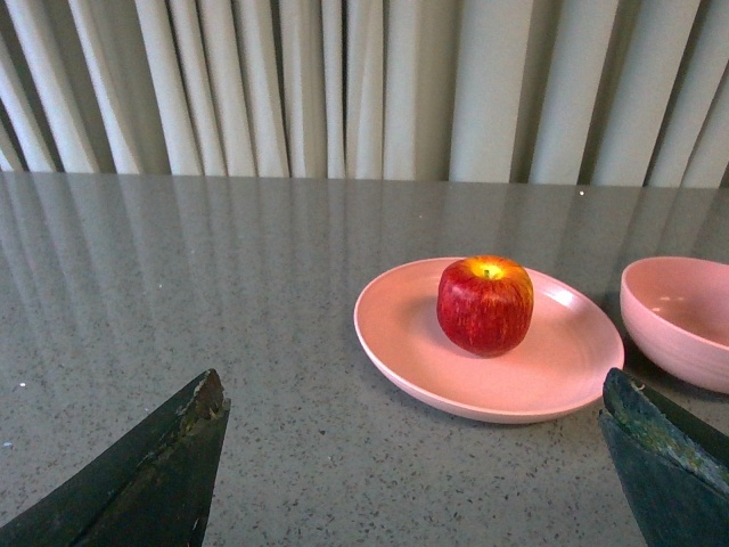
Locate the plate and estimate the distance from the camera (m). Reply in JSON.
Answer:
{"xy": [478, 393], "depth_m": 0.306}

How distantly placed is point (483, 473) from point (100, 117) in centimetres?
74.1

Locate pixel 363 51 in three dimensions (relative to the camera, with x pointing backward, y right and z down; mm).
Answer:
(-617, 0, -311)

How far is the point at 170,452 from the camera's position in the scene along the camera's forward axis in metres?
0.07

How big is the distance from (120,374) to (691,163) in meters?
0.83

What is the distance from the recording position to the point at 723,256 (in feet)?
1.68

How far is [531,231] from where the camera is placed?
0.56 metres

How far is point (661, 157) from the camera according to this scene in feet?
2.32

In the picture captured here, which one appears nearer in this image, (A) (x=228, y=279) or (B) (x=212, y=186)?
(A) (x=228, y=279)

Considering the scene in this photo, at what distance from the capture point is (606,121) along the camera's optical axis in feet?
2.30

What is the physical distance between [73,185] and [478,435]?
68.0cm

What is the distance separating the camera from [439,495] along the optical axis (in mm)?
243

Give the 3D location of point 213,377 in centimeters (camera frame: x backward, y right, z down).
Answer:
(-9.3, -3.1, 2.0)

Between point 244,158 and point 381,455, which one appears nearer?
point 381,455

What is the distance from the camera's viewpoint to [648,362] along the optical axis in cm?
34.4

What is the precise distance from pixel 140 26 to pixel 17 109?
236mm

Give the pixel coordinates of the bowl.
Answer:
(682, 318)

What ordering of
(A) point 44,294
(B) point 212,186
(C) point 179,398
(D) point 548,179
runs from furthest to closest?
(D) point 548,179 > (B) point 212,186 > (A) point 44,294 > (C) point 179,398

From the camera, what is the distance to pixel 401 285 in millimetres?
403
